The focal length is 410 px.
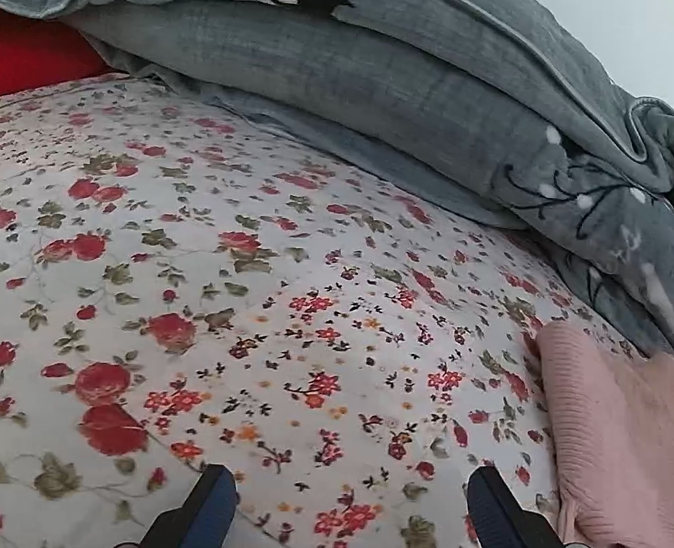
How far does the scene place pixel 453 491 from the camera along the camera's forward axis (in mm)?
136

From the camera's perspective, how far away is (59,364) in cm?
12.3

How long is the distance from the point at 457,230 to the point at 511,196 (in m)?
0.06

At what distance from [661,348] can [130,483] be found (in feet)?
1.50

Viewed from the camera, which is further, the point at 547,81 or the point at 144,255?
the point at 547,81

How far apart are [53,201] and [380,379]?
211 millimetres

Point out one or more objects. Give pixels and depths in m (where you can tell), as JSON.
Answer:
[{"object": "pink ribbed knit garment", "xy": [645, 457], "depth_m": 0.197}, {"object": "grey-green quilt", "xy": [359, 57], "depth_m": 0.309}, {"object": "flowered bed sheet", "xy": [159, 304], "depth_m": 0.165}, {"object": "red cushion", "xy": [12, 64]}]

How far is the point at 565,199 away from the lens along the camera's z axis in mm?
321

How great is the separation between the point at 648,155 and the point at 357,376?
404 mm

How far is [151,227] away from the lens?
8.12 inches

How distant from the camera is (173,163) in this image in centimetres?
27.4

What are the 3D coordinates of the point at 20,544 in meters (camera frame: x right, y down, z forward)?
(-0.092, 0.067, 0.070)

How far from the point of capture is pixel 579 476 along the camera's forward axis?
156mm

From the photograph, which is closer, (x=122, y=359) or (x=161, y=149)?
(x=122, y=359)

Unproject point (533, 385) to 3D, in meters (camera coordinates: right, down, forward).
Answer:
(0.120, 0.063, 0.222)

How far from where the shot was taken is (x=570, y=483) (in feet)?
0.51

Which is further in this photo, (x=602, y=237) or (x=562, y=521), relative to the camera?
(x=602, y=237)

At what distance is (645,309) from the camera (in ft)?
1.10
